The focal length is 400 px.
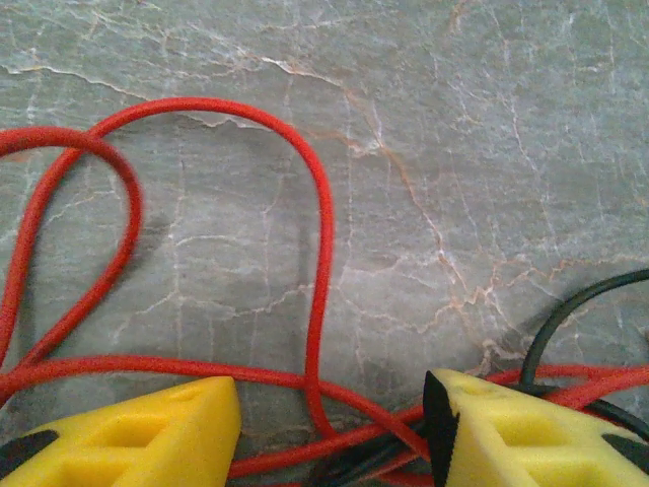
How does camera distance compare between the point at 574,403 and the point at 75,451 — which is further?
the point at 574,403

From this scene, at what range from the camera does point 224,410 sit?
0.297 feet

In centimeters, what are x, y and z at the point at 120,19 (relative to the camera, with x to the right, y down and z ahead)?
(-5.4, -6.1, 10.7)

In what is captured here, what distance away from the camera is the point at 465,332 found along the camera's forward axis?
11.0 cm

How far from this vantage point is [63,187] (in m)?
0.096

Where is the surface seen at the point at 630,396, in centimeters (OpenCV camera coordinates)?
(9.1, 4.5, 11.6)

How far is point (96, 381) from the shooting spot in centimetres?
9.0

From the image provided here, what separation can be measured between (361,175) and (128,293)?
68 millimetres

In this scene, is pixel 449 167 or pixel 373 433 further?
pixel 449 167

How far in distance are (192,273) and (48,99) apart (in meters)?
0.057

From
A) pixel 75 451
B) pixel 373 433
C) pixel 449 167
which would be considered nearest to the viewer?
pixel 75 451

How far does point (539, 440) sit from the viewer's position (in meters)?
0.070

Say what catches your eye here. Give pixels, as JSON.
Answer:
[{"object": "red strand", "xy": [325, 254]}]

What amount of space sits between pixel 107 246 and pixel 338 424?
72mm

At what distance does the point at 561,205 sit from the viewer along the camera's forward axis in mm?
124

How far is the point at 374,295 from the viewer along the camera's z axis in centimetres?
10.7

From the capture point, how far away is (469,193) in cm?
11.8

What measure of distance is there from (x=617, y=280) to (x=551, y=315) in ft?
0.079
